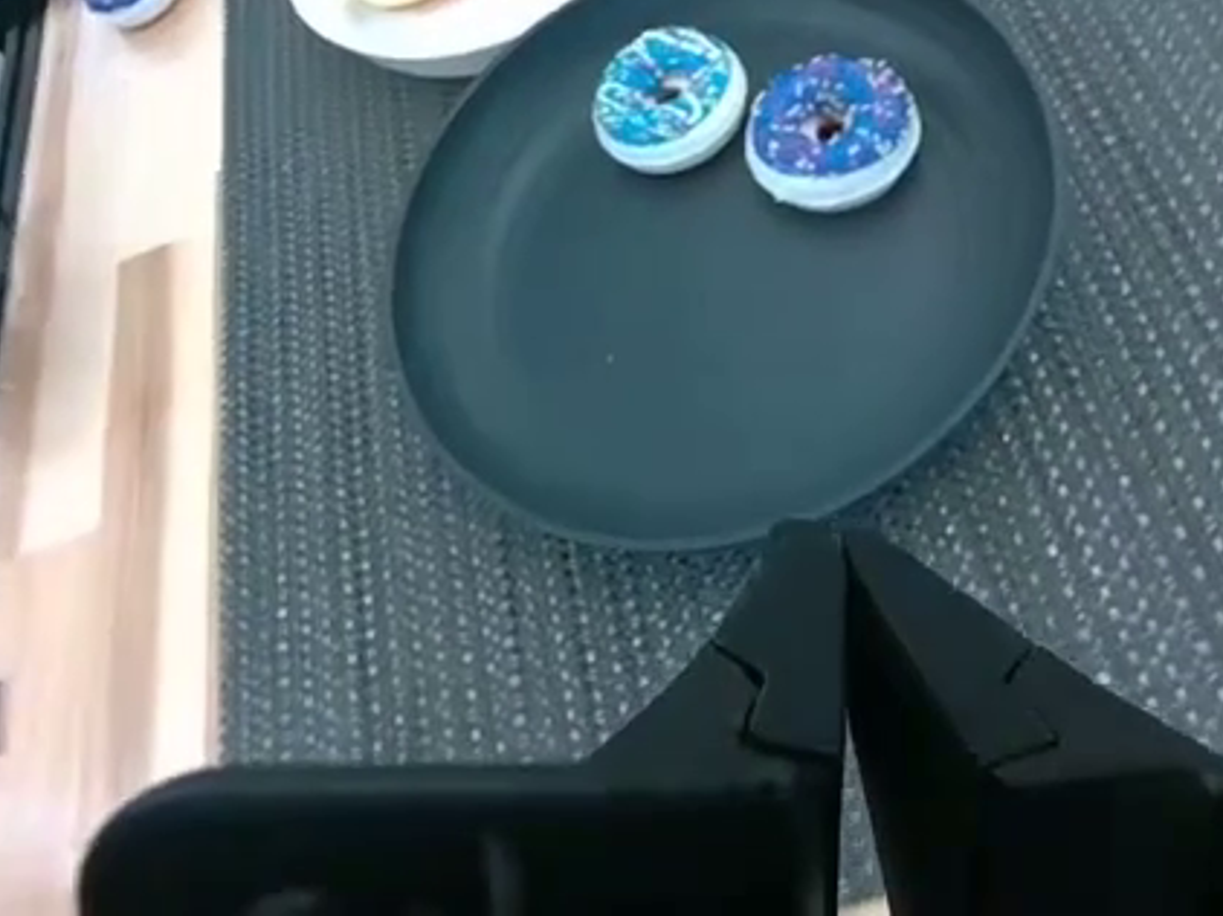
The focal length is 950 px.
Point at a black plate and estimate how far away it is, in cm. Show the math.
Pixel: (696, 355)
Edges: (399, 348), (1050, 139)
Size in pixels = √((1050 - 399)² + (348 - 139)²) = 684 px
Physical size ≈ 19.1 cm
Distance = focal length × physical size / size in pixels = 950 × 19.1 / 684 = 26.5 cm
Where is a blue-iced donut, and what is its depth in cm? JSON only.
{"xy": [670, 91], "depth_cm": 29.6}
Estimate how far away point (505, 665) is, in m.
0.255
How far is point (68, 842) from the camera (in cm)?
27.2
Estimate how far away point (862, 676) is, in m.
0.088
